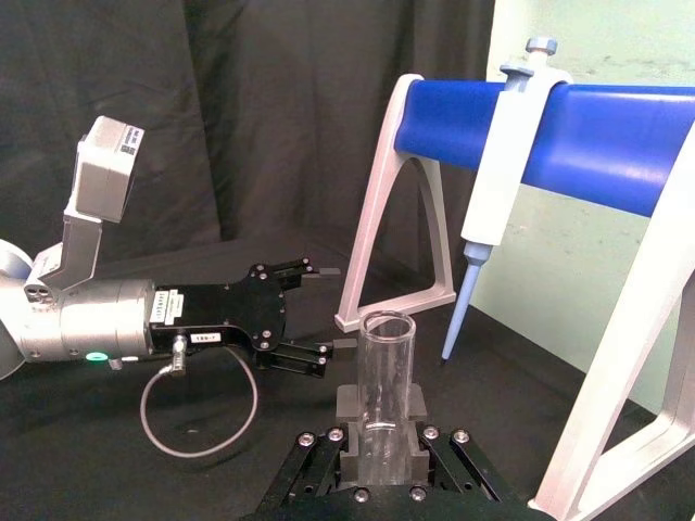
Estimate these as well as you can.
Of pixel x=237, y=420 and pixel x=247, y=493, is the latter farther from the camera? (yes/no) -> No
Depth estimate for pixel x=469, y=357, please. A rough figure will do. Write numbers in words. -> Forty-seven centimetres
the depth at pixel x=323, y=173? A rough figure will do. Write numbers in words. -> Eighty centimetres
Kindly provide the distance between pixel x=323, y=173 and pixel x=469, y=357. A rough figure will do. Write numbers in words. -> Forty-six centimetres
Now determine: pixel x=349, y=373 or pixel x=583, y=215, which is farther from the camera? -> Pixel x=583, y=215
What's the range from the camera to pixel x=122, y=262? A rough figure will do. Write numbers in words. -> Sixty-nine centimetres
